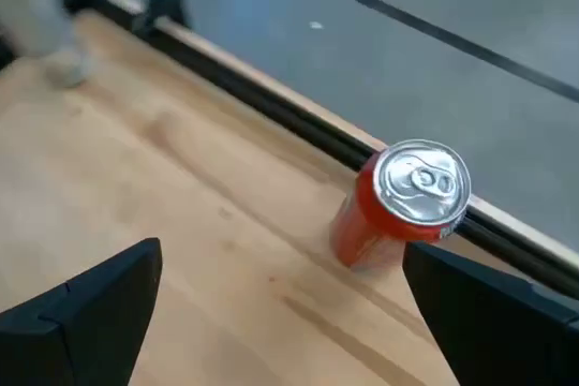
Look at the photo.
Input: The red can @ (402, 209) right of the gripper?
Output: Yes
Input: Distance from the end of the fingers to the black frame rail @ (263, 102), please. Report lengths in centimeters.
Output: About 27.5 centimeters
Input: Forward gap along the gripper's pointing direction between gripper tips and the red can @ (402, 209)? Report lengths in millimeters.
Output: About 76 millimeters
